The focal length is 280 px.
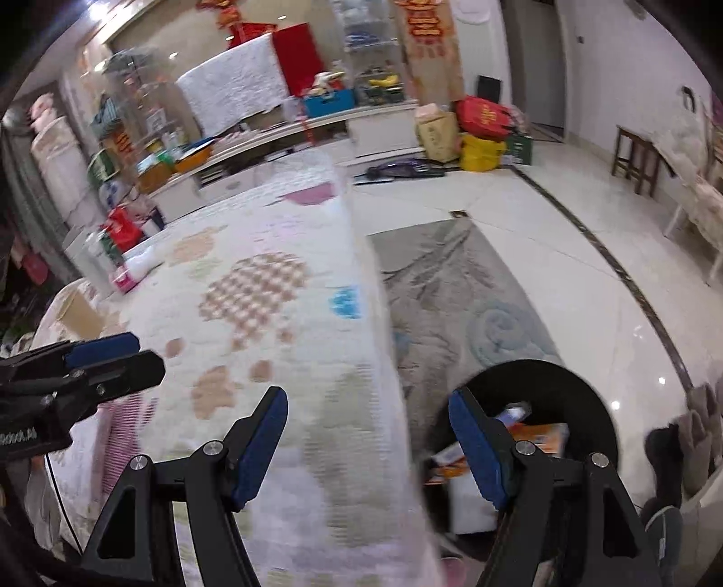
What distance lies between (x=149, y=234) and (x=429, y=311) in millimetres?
2160

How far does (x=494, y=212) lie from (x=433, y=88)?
45.27 inches

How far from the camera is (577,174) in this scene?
143.2 cm

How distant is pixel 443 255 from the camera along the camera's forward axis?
103.0 cm

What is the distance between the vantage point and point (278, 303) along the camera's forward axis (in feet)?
0.838

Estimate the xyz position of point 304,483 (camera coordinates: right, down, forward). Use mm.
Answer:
(-37, 100, 147)

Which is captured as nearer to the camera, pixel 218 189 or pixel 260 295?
pixel 260 295

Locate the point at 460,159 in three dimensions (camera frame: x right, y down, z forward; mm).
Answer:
(656, -1095, 1590)

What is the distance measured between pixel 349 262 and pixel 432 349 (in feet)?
1.855

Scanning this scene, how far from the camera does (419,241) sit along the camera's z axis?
3.649 ft

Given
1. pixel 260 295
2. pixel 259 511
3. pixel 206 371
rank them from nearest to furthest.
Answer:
pixel 259 511 < pixel 206 371 < pixel 260 295

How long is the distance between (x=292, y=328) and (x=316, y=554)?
175 mm

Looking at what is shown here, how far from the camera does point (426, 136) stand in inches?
57.18

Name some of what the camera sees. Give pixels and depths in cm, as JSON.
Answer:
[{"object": "black bin", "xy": [560, 384], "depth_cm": 24.5}, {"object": "white box", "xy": [470, 506], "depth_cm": 27.1}, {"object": "grey rug", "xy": [456, 289], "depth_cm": 90.7}, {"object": "orange packet", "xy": [544, 436], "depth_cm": 26.6}]

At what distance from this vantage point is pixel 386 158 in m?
1.560

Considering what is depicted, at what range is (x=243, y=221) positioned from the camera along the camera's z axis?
404 millimetres

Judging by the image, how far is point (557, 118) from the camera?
7.168 feet

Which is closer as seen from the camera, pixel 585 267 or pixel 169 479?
pixel 169 479
